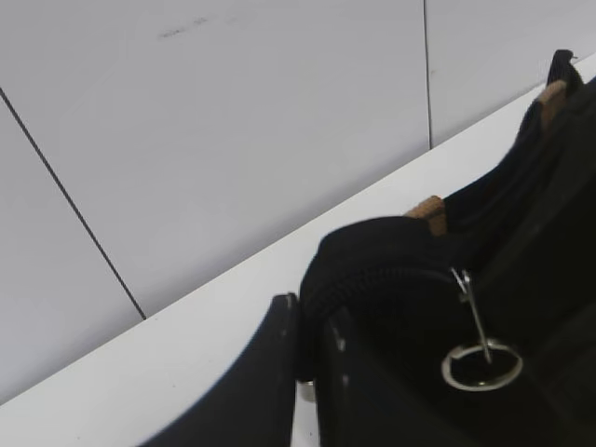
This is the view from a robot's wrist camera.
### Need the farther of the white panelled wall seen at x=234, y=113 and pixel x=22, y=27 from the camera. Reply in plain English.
Of the white panelled wall seen at x=234, y=113 and pixel x=22, y=27, the one sitting further away is the white panelled wall seen at x=234, y=113.

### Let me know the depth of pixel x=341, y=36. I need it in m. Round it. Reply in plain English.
From the lens, pixel x=341, y=36 is about 0.45 m away.

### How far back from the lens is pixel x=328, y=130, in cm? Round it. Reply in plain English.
Pixel x=328, y=130 appears at a camera distance of 49 cm.

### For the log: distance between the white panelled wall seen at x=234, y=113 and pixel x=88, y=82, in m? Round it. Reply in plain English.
Measured in 3D, the distance from the white panelled wall seen at x=234, y=113 to pixel x=88, y=82 is 0.12 m.

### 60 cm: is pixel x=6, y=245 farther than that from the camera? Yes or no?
no

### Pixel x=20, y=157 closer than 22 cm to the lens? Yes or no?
no

